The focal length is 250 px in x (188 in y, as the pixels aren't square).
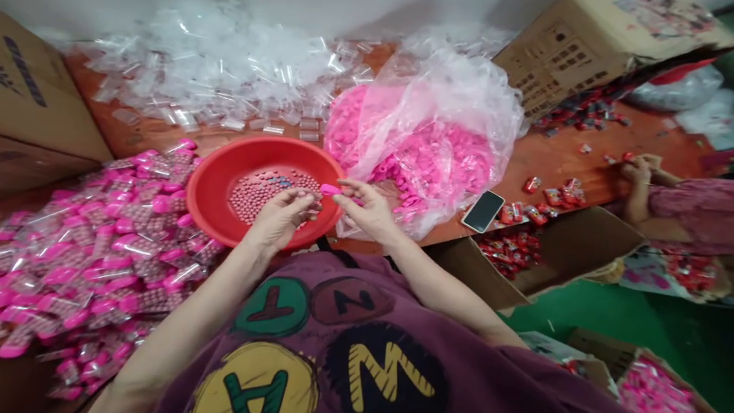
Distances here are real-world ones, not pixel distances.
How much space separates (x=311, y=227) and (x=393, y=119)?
39.2 cm

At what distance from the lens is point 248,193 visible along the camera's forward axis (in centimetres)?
60.3

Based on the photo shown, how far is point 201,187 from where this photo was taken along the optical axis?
0.489m

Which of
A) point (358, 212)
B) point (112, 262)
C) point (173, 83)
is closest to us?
point (358, 212)

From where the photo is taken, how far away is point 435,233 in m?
0.741

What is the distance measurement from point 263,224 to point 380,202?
176 millimetres

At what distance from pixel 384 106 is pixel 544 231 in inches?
40.05

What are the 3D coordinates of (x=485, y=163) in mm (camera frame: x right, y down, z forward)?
(328, -160, 696)

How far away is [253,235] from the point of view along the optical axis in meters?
0.350

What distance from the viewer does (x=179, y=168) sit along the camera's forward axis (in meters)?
0.544

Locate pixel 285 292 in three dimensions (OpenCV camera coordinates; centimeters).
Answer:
(-9.1, 12.2, 28.8)

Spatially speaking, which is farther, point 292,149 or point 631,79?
point 631,79

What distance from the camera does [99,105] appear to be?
20.21 inches

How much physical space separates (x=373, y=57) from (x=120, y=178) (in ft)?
2.809

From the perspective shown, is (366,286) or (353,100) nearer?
(366,286)

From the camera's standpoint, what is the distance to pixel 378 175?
0.665 meters

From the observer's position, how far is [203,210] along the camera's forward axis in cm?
50.6

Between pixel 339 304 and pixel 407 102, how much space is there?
0.558 m

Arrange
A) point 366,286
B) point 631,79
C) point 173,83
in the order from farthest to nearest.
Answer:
point 631,79
point 173,83
point 366,286

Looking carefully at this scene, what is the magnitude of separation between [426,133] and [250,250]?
578 millimetres

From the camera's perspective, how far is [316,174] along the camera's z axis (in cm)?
65.4

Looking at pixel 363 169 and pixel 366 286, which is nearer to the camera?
pixel 366 286

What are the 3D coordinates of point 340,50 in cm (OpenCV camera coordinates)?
(-8.2, -65.1, 68.2)
